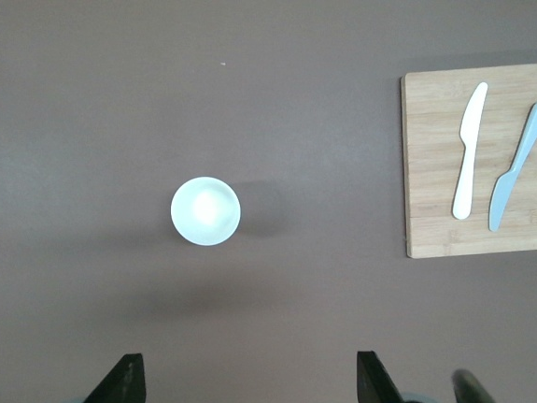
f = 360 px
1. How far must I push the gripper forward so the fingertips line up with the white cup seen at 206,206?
282 mm
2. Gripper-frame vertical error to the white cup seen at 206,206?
up: 51 mm
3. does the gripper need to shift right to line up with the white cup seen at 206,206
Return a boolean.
false
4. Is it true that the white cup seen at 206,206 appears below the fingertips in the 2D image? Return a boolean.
false
